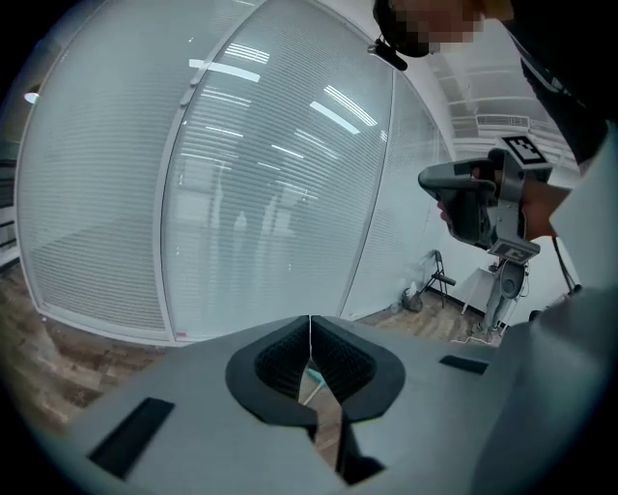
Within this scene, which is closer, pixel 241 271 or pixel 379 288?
pixel 241 271

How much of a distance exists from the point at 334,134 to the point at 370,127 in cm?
30.9

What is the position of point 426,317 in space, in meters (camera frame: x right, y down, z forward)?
(1.343, 0.808, 1.281)

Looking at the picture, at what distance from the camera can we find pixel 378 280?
3.804 feet

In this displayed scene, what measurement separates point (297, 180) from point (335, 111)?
0.433 metres

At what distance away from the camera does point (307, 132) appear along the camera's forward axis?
1.816 feet

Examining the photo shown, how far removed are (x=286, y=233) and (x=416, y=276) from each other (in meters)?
1.938

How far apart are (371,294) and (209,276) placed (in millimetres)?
1190

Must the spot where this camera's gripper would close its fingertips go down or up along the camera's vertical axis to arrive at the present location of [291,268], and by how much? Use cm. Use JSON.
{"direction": "down", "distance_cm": 5.9}

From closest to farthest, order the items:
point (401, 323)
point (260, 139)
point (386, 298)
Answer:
point (260, 139), point (401, 323), point (386, 298)

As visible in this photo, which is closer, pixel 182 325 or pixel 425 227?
pixel 182 325

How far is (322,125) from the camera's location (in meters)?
0.570

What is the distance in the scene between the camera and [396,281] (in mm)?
1368

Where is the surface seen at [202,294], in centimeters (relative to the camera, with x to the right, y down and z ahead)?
(-46.1, 21.2, 54.4)

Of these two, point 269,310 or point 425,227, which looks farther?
point 425,227

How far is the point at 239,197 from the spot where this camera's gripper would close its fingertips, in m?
0.540

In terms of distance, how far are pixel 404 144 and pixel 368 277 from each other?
109.0cm

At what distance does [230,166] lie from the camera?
1.513ft

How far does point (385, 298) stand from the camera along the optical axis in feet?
4.433

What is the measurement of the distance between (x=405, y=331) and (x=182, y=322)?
158.9 cm

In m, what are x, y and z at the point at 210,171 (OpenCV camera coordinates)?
(-0.344, -0.267, 0.433)

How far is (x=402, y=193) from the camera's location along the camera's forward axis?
99.9 cm

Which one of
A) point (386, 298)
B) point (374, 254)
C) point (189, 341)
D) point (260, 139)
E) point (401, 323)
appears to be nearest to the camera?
point (260, 139)

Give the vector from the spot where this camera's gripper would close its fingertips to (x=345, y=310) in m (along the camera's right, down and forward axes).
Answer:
(0.284, 0.446, 0.942)

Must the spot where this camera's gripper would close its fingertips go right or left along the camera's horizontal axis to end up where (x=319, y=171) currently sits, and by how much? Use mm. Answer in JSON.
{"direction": "right", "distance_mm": 47}

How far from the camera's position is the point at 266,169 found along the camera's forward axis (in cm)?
52.8

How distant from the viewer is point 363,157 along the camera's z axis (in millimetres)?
735
